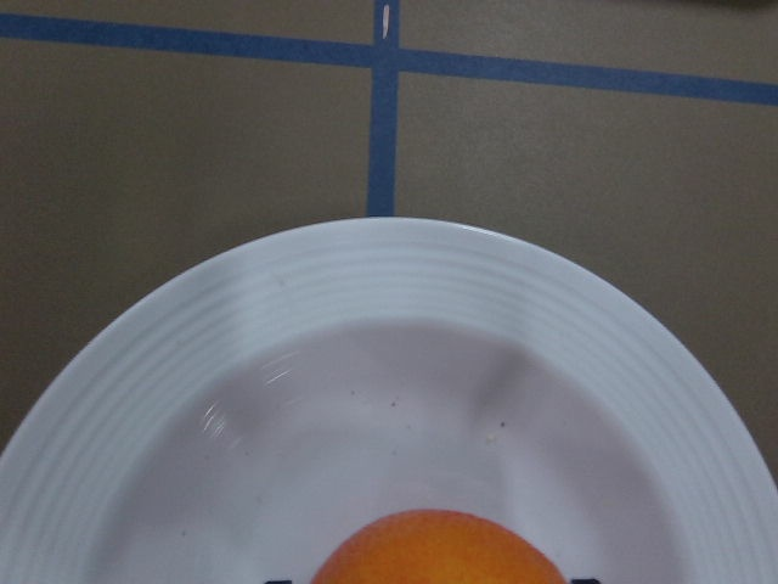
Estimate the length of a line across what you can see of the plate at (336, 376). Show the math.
Actual span ≈ 18.6 cm
Edge pixels: (39, 401), (727, 401)
Span in the image = 727 − 39 = 688 px
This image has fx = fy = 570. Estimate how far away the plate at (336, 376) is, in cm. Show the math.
Depth = focal length × actual span ÷ span in the image = 570 × 18.6 ÷ 688 = 15.4 cm
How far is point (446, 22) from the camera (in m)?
0.223
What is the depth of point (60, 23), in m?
0.207
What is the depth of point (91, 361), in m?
0.146
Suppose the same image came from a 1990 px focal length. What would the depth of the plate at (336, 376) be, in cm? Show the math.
Depth = focal length × actual span ÷ span in the image = 1990 × 18.6 ÷ 688 = 53.8 cm
